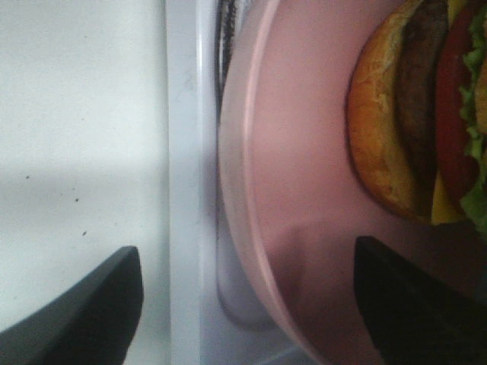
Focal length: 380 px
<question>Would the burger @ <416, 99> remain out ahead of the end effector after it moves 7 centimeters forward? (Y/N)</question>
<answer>N</answer>
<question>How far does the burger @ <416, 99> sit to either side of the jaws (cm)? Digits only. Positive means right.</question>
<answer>6.5</answer>
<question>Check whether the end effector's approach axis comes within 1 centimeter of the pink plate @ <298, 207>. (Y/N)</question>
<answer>N</answer>
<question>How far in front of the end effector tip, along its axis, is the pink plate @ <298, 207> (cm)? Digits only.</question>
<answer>4.5</answer>
